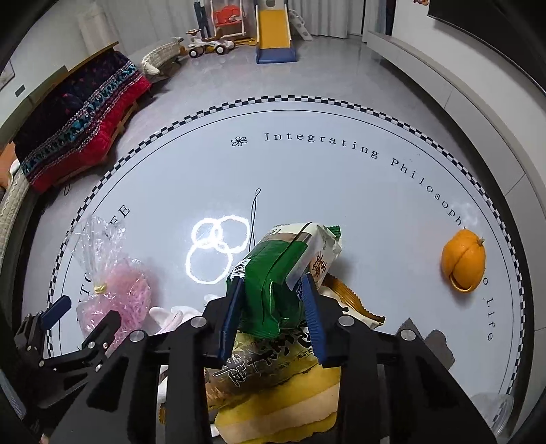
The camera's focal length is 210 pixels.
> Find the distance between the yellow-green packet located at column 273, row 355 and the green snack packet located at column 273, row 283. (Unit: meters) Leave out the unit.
0.049
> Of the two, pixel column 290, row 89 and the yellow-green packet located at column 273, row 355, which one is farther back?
pixel column 290, row 89
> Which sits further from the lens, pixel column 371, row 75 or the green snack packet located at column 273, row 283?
pixel column 371, row 75
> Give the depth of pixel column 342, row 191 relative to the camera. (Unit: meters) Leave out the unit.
0.227
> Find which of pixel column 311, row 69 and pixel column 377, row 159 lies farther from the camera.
pixel column 311, row 69
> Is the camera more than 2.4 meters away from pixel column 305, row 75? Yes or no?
no
